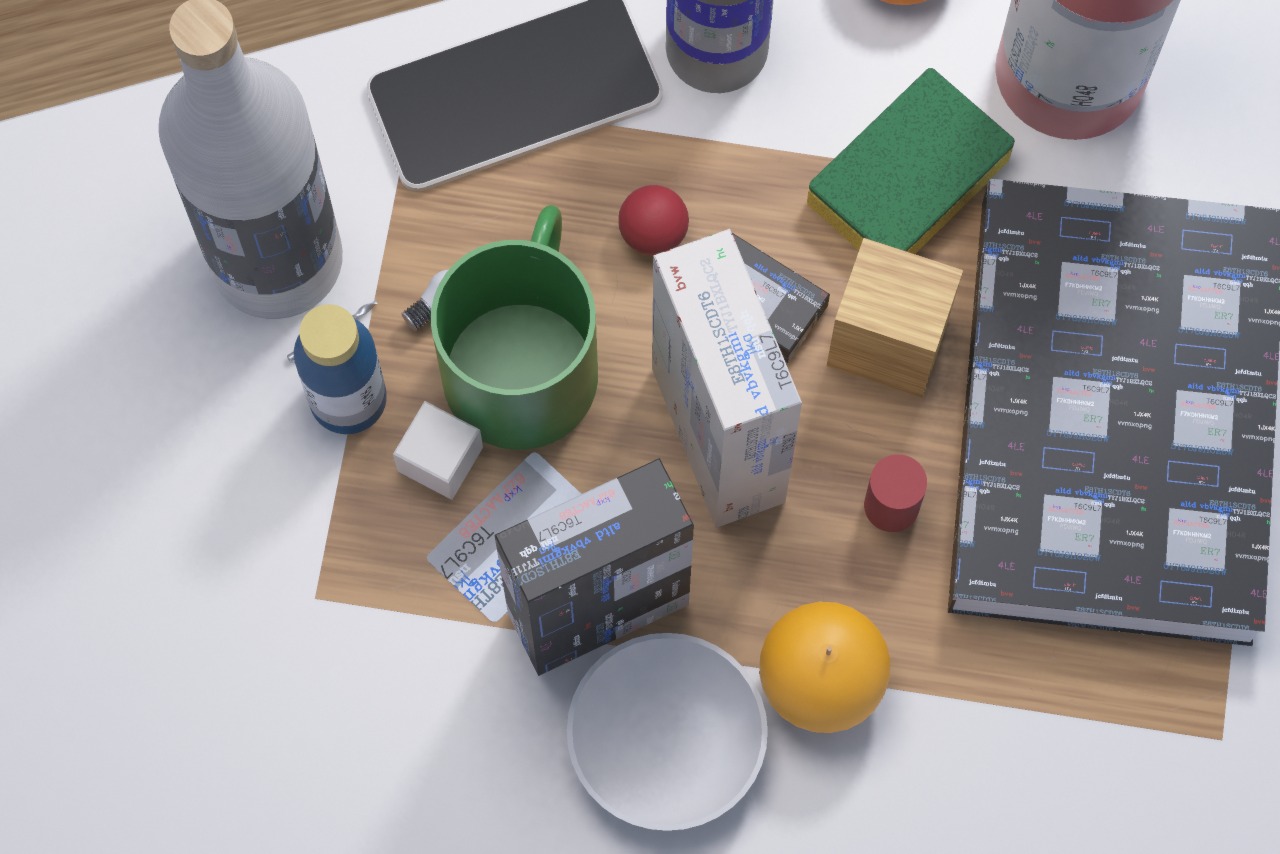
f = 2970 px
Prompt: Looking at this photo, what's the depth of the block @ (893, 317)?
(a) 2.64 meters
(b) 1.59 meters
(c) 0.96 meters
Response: (b)

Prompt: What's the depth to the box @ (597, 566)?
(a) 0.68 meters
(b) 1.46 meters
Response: (b)

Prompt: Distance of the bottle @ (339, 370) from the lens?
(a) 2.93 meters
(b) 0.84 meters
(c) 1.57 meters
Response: (c)

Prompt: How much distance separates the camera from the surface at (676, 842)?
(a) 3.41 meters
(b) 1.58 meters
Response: (b)

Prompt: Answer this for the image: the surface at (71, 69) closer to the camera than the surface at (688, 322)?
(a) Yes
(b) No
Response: (b)

